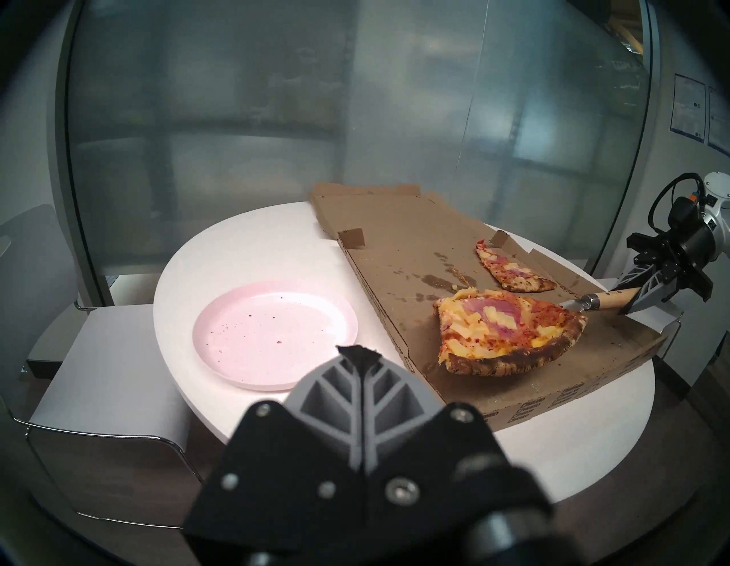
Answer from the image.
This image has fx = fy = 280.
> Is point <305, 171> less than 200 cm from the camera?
Yes
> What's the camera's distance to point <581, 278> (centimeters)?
It's 50.6 cm away.
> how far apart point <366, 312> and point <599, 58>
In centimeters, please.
Straight line: 163.3 cm.
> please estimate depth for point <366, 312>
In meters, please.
I'd estimate 0.387 m.
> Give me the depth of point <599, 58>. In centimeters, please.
Roughly 92.7 cm.
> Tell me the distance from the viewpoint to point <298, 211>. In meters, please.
Approximately 0.752 m.
